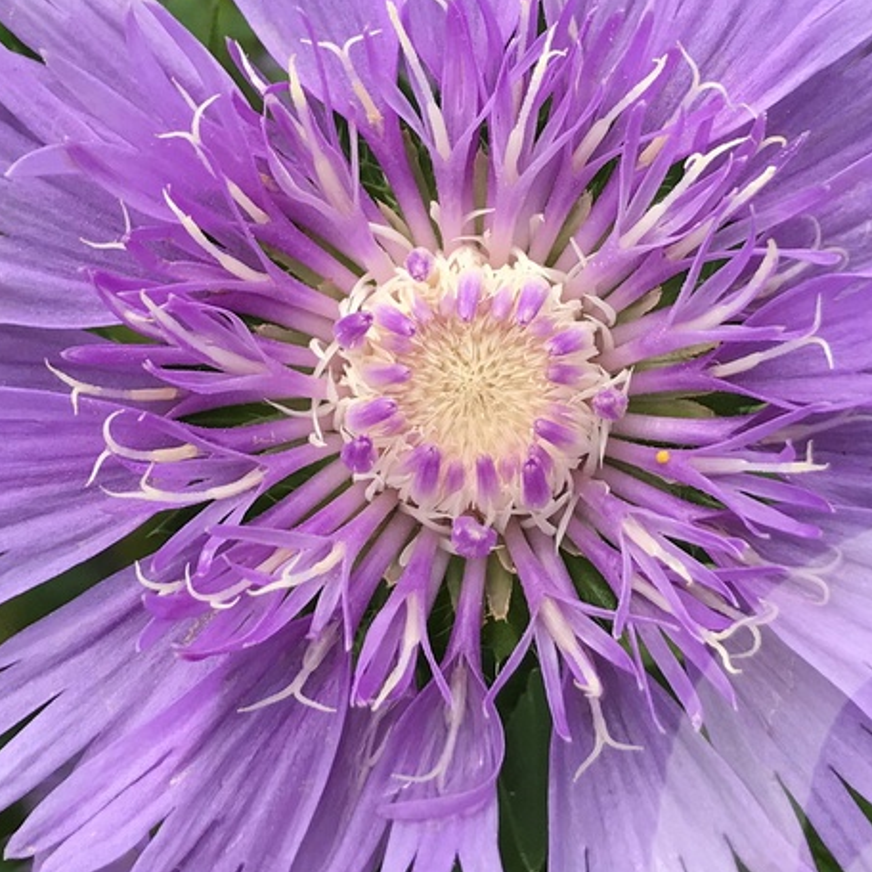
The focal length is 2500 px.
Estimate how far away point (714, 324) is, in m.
0.133
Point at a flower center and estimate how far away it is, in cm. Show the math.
Position in the image: (469, 391)
Edges: (368, 282), (568, 505)
Apparent size = sqrt((568 - 368)^2 + (505 - 282)^2) = 300 px
Real size ≈ 1.7 cm
Distance = focal length * real size / apparent size = 2500 * 1.7 / 300 = 14.2 cm
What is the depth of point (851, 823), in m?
0.124
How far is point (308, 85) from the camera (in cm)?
13.4
